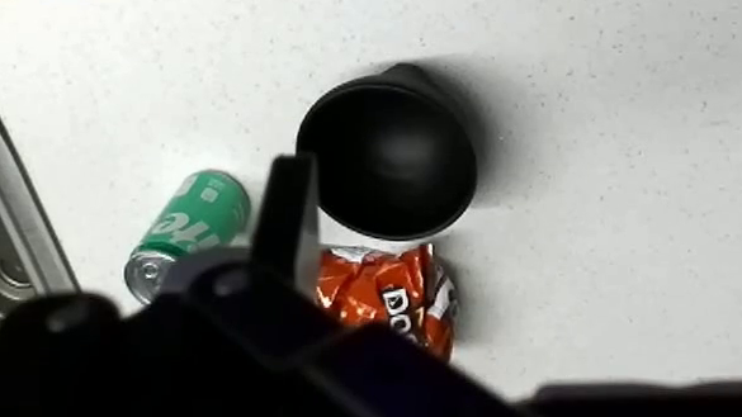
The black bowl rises six centimetres from the work surface.
